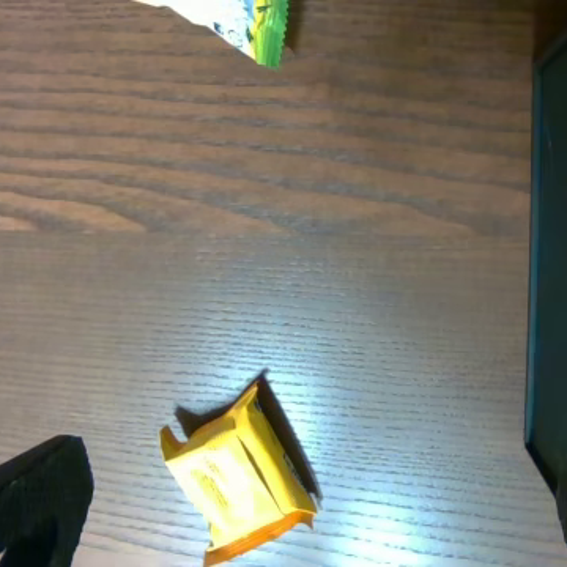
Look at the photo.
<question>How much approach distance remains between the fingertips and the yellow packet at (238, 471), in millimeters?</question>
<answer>107 mm.</answer>
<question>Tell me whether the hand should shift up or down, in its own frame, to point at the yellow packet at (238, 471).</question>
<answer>Down.</answer>
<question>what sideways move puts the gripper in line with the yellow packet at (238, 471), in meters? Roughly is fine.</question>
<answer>0.04 m left.</answer>
